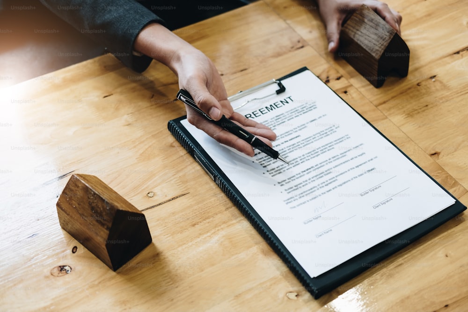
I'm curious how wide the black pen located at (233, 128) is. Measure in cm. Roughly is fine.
1 cm.
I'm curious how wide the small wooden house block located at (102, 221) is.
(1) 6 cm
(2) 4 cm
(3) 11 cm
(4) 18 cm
(1) 6 cm
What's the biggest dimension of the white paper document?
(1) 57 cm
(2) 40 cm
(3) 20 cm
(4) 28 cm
(4) 28 cm
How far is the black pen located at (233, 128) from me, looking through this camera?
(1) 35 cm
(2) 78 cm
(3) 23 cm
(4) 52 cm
(2) 78 cm
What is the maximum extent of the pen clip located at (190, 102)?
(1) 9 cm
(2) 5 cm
(2) 5 cm
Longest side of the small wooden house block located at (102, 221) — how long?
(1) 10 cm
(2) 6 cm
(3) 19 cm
(1) 10 cm
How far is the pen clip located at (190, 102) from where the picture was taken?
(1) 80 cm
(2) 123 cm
(1) 80 cm
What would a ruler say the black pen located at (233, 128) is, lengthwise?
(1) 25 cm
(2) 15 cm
(2) 15 cm
